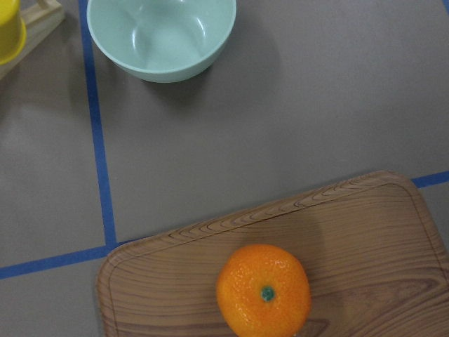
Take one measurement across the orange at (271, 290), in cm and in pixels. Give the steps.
Physical size ≈ 6.7 cm
Edges: (216, 290), (309, 290)
Size in pixels = 309 - 216 = 93 px
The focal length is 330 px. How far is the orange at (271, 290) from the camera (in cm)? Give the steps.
Distance from the camera = focal length × physical size / size in pixels = 330 × 6.7 / 93 = 23.8 cm
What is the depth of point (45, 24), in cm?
33.7
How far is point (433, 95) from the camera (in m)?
0.334
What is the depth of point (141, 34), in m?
0.339
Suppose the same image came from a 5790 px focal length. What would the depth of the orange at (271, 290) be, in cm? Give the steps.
Distance from the camera = focal length × physical size / size in pixels = 5790 × 6.7 / 93 = 417.1 cm
